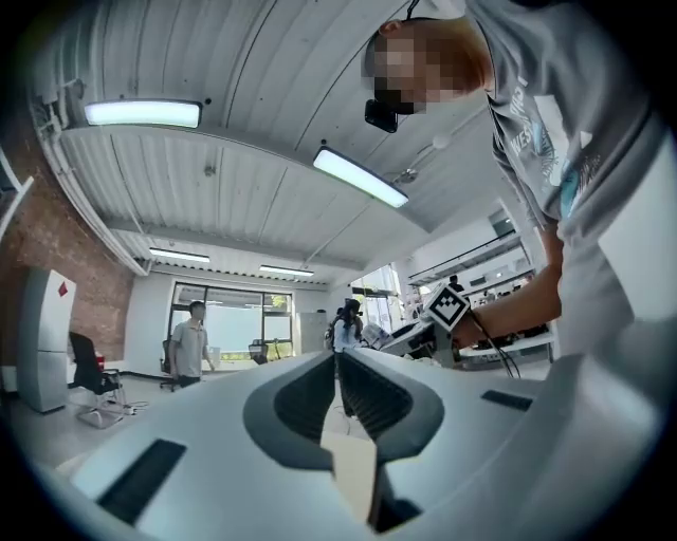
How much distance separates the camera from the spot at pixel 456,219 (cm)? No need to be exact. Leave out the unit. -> 266
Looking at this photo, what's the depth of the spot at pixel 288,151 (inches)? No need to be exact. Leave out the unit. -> 55
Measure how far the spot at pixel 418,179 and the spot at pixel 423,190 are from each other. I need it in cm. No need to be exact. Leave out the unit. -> 29
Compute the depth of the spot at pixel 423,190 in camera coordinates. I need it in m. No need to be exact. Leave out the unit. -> 2.18
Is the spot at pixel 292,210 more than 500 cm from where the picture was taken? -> no
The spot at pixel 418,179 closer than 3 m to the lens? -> yes
